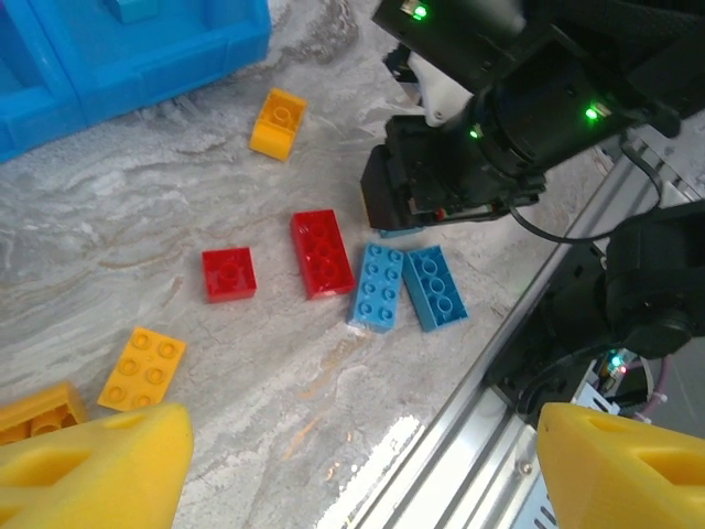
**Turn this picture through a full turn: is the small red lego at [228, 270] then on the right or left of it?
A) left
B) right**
A)

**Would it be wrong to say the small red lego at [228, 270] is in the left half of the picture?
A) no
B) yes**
A)

